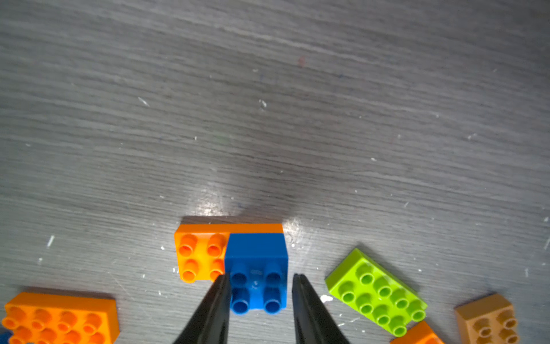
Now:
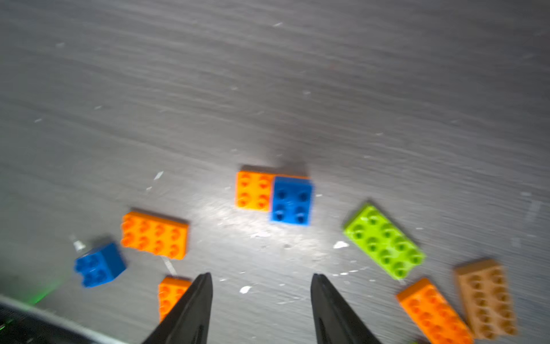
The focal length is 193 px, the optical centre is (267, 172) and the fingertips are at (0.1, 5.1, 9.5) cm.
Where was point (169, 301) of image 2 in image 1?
out of view
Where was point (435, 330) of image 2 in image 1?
out of view
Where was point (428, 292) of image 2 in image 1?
[429, 341]
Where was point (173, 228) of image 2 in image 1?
[88, 313]
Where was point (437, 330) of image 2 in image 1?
out of view
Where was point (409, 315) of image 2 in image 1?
out of view
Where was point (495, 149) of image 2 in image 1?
[518, 169]
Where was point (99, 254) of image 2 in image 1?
out of view
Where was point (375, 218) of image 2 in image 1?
[369, 274]
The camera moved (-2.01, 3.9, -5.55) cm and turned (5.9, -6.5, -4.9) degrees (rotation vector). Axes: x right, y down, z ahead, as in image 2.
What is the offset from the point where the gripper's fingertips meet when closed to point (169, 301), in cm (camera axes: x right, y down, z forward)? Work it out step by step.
In image 1: out of view, so can't triangulate
Depth by eye: about 20.2 cm
Right of the camera: about -10.3 cm
Down from the camera: about 12.6 cm
From the fingertips = (right, down, depth) - fingertips = (-10.3, 12.6, 20.2) - (0.1, 5.1, 9.5) = (-10.4, 7.5, 10.7) cm
Between the fingers? no
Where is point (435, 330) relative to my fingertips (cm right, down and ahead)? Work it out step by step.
In image 1: out of view, so can't triangulate
Depth by eye: about 17.0 cm
Right of the camera: about 14.9 cm
Down from the camera: about 13.0 cm
From the fingertips = (right, down, depth) - fingertips = (14.9, 13.0, 17.0) - (0.1, 5.1, 9.5) = (14.8, 7.9, 7.5) cm
Between the fingers? no
